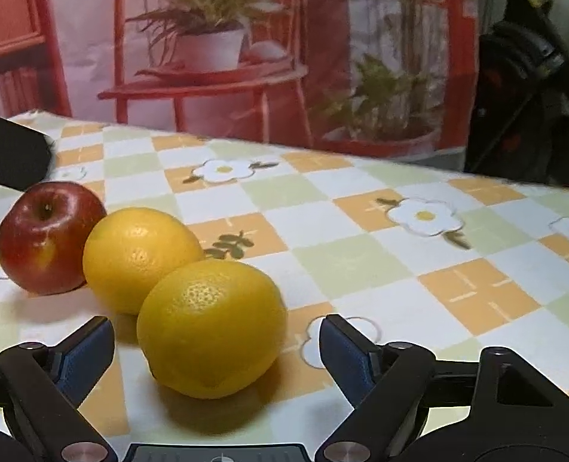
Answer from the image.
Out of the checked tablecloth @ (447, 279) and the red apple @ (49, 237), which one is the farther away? checked tablecloth
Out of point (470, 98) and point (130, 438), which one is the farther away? point (470, 98)
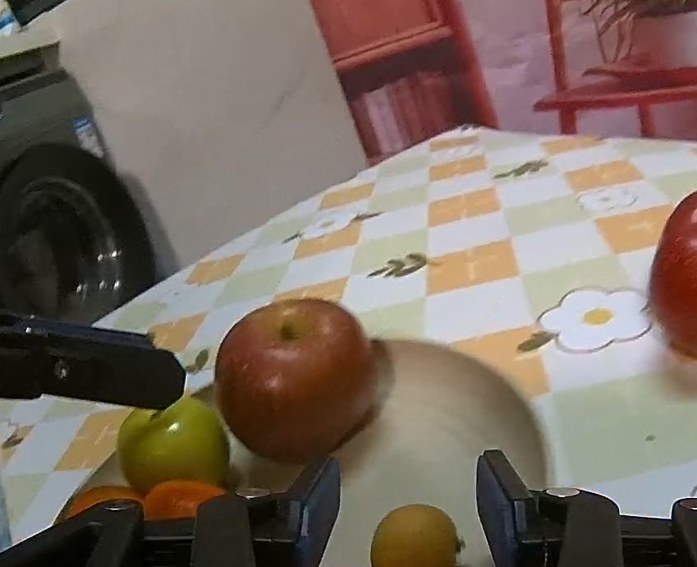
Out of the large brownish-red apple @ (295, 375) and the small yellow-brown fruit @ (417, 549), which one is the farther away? large brownish-red apple
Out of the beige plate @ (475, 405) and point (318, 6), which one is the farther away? point (318, 6)
